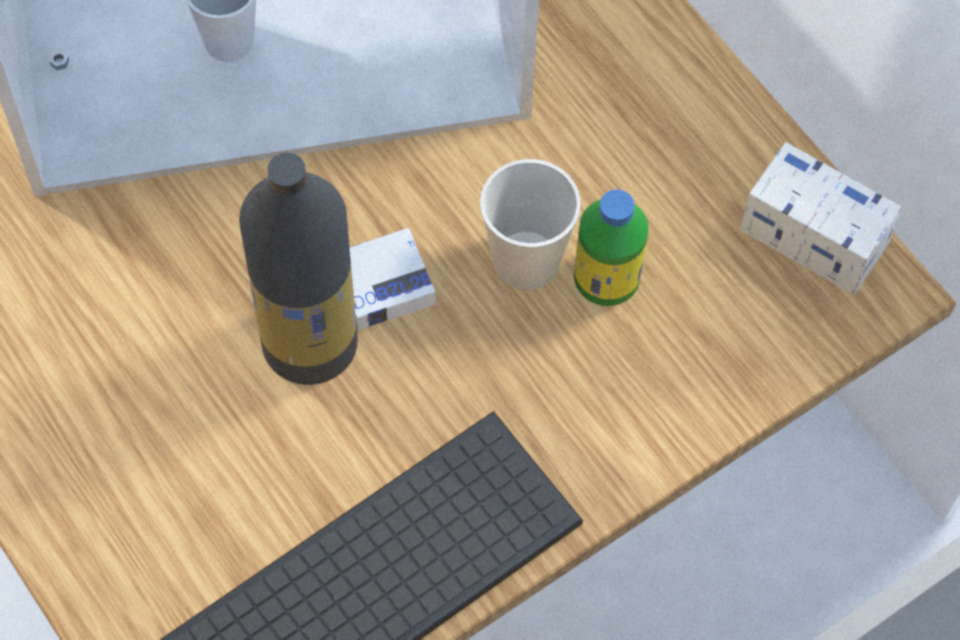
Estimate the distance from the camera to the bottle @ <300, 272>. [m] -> approximately 1.74 m
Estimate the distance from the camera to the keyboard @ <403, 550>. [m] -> approximately 1.85 m
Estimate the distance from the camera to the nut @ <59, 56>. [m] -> approximately 2.07 m
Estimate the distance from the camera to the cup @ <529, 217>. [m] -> approximately 1.98 m
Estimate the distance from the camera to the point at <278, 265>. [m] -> approximately 1.73 m
